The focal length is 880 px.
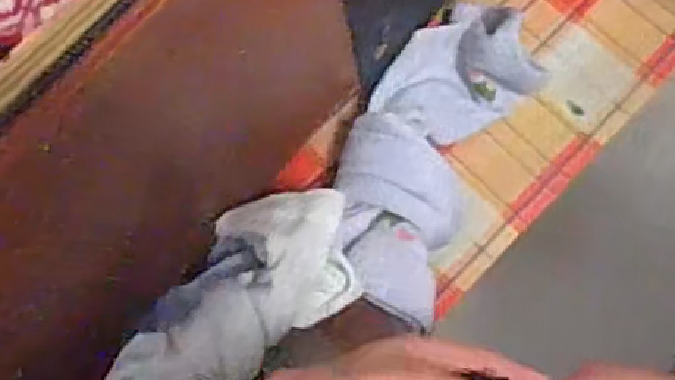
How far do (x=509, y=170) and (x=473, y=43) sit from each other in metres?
0.067

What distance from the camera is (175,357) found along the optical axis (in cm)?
33.5

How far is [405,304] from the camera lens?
371 mm

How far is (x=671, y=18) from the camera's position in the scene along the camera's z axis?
17.24 inches

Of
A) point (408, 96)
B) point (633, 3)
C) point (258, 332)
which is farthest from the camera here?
point (633, 3)

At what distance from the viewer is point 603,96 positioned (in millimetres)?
436

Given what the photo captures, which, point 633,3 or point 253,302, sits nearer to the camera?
point 253,302

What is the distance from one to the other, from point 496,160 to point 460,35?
0.066 m

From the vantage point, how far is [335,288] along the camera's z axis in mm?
350

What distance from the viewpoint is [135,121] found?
34.0 cm

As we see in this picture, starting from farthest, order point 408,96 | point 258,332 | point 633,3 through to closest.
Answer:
1. point 633,3
2. point 408,96
3. point 258,332

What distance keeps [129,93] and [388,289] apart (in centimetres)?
13.3

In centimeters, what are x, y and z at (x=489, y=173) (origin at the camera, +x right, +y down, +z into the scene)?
(7.5, -0.8, 43.3)

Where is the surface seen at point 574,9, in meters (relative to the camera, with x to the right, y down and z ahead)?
(0.124, -0.094, 0.451)

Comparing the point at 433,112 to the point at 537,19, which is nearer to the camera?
the point at 433,112

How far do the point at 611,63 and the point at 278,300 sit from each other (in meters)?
0.218

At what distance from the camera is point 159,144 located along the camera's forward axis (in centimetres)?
34.7

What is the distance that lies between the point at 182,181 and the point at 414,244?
101 mm

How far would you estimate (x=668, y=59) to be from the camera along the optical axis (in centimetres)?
43.5

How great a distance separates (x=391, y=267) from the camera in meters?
0.376

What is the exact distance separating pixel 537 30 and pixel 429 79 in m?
0.081

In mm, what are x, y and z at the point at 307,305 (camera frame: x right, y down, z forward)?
(-12, 45, 346)
